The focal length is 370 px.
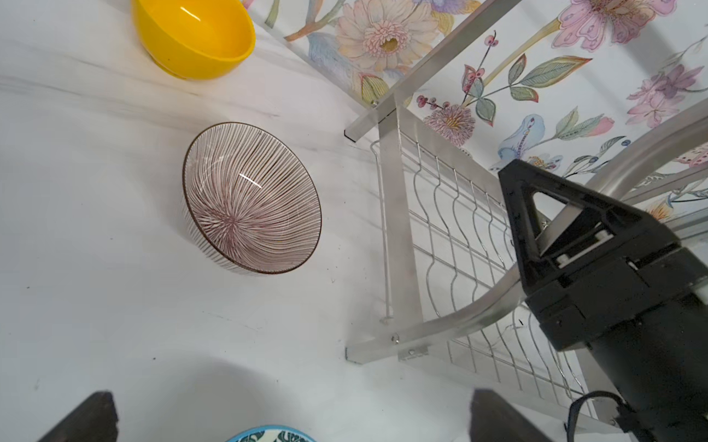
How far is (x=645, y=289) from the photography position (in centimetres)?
18.6

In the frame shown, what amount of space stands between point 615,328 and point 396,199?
0.212 m

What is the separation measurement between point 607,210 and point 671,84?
1.721 ft

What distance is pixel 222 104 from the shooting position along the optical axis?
1.142ft

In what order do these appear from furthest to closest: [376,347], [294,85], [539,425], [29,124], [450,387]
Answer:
[539,425] > [294,85] > [450,387] > [376,347] > [29,124]

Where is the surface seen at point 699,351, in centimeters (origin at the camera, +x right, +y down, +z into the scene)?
(14.3, 5.1, 18.5)

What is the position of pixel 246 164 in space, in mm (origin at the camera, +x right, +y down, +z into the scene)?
(-91, -45, 296)

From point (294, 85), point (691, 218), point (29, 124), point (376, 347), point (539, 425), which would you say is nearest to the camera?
point (29, 124)

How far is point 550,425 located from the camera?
0.527 metres

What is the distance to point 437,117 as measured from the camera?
631mm

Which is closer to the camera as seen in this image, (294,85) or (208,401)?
(208,401)

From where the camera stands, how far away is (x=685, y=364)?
18.5cm

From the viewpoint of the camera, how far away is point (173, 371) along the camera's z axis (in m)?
0.227

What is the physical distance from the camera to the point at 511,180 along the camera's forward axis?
0.255m

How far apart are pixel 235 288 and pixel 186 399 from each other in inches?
3.17

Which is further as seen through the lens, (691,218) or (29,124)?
(691,218)

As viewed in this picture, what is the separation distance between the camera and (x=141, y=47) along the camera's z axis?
0.305m

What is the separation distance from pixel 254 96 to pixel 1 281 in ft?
0.907

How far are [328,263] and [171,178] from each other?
16.5cm

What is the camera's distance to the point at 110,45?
0.283 m

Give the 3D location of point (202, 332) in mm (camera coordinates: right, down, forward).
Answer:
(-108, 74, 250)

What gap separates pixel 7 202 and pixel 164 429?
16.1 centimetres

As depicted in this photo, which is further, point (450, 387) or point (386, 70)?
point (386, 70)
